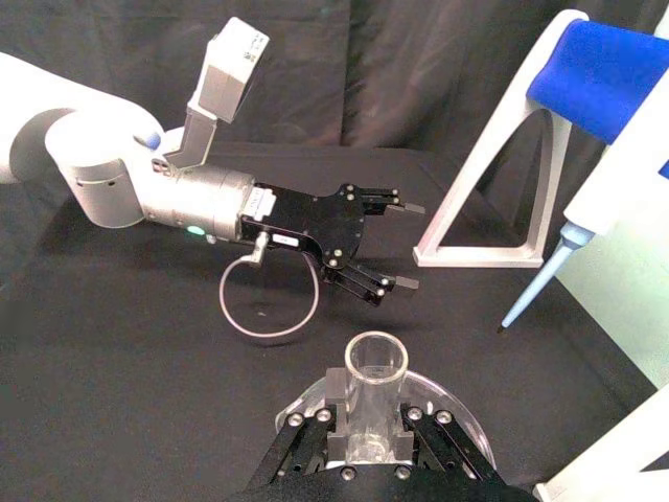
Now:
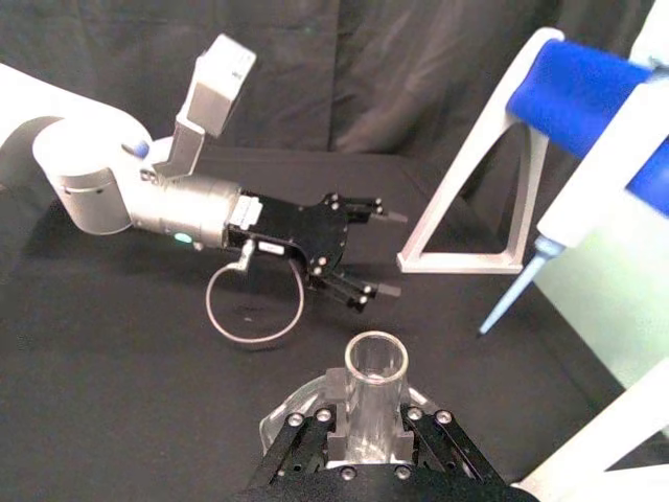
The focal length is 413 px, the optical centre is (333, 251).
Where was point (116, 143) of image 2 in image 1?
[128, 135]
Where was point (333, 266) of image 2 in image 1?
[349, 258]
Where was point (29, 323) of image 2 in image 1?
[44, 318]
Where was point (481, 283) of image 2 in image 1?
[500, 277]
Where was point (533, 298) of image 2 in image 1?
[555, 293]
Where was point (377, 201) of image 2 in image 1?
[394, 191]
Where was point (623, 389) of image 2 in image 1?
[655, 389]
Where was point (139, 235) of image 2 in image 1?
[152, 229]
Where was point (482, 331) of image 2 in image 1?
[502, 326]
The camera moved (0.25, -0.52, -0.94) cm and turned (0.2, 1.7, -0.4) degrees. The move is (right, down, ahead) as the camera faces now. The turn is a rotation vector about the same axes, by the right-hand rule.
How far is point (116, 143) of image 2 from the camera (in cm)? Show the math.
In image 1: (128, 135)
Lens distortion: small
Without the rotation = (128, 135) rotated by (-0.2, -1.7, 0.4) degrees = (114, 133)
Shift in y = 133 − 143 = -10 px
Pixels from centre = 133 − 251 = -118 px
Depth = (focal length × move down − pixels from centre × move ahead) ÷ shift = (413 × (-0.52) − (-118) × (-0.94)) ÷ (-10) = (-214.76 − 110.92) ÷ (-10) = -325.68 ÷ (-10) = 32.6 cm
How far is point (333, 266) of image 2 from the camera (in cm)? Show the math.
In image 1: (349, 258)
Lens distortion: small
Without the rotation = (349, 258) rotated by (-0.2, -1.7, 0.4) degrees = (337, 260)
Shift in y = 260 − 266 = -6 px, too small to triangulate
Estimated depth ≈ 33.0 cm
